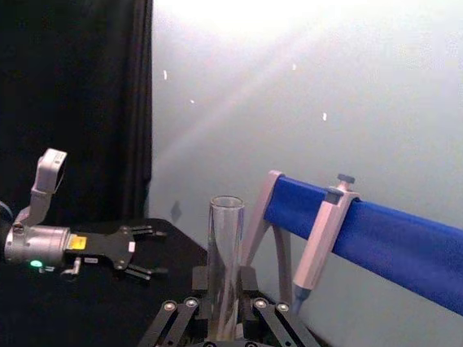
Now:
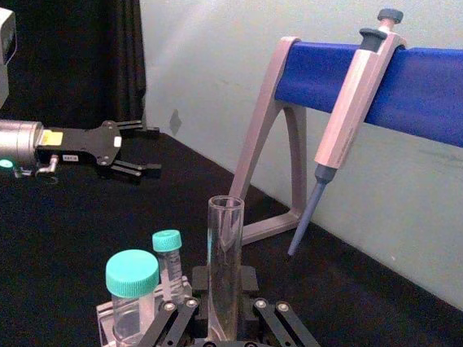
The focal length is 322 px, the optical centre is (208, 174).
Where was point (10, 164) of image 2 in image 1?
[40, 264]
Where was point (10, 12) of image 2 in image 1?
[64, 155]
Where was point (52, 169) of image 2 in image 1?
[76, 271]
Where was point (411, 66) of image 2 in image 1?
[363, 216]
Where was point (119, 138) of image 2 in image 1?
[133, 244]
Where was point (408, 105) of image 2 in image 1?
[362, 245]
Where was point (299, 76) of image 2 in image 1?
[283, 204]
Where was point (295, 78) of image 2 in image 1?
[280, 206]
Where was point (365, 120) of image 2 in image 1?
[333, 252]
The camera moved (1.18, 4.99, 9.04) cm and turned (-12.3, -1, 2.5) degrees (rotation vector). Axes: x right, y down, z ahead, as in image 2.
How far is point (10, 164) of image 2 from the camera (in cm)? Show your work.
In image 1: (40, 264)
Lens distortion: small
Corrected for the turn = (40, 264) rotated by (12.3, 1, -2.5) degrees = (56, 199)
Shift in x = 56 − 10 = 46 px
Pixels from centre = 56 − 208 = -152 px
Depth = (focal length × move right − pixels from centre × move ahead) ÷ shift = (322 × 1.18 − (-152) × 9.04) ÷ 46 = (379.96 − (-1374.08)) ÷ 46 = 1754.04 ÷ 46 = 38.1 cm
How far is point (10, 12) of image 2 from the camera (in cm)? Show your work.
In image 1: (64, 155)
Lens distortion: small
Corrected for the turn = (64, 155) rotated by (12.3, 1, -2.5) degrees = (64, 91)
Shift in y = 91 − 12 = 79 px
Pixels from centre = 91 − 174 = -83 px
Depth = (focal length × move down − pixels from centre × move ahead) ÷ shift = (322 × 4.99 − (-83) × 9.04) ÷ 79 = (1606.78 − (-750.32)) ÷ 79 = 2357.1 ÷ 79 = 29.8 cm
